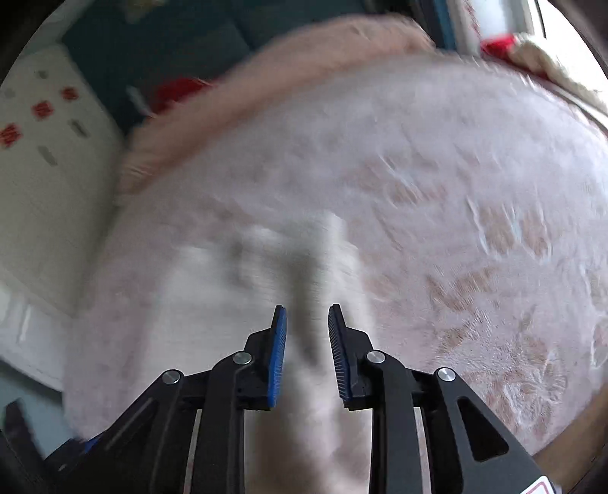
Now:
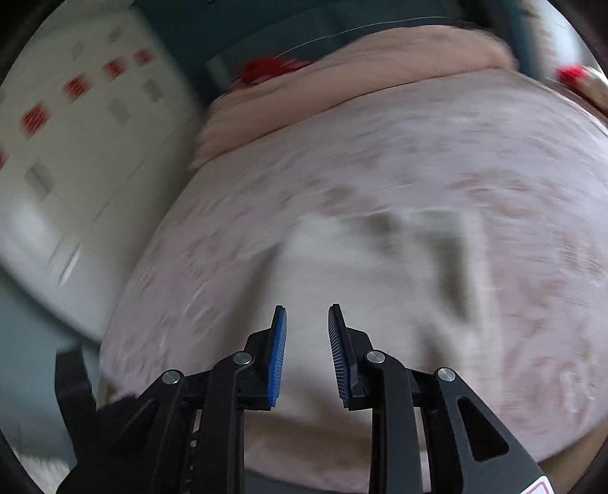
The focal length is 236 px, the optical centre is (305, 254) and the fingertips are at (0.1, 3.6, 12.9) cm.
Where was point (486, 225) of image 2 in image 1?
[376, 222]
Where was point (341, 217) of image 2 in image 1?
[219, 241]
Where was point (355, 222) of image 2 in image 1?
[225, 246]
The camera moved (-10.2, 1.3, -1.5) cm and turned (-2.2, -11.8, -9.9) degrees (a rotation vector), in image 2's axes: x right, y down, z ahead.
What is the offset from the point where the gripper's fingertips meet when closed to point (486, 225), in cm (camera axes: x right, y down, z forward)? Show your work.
In image 1: (376, 222)
Lens distortion: too large to triangulate
Depth ≈ 23.8 cm
Right of the camera ≈ 23.5 cm
Down from the camera ≈ -3.8 cm
From the fingertips = (right, down, depth) - fingertips = (23.5, -3.8, 23.8) - (0.1, 3.6, 12.9) = (23.4, -7.4, 10.9) cm
Between the fingers? no
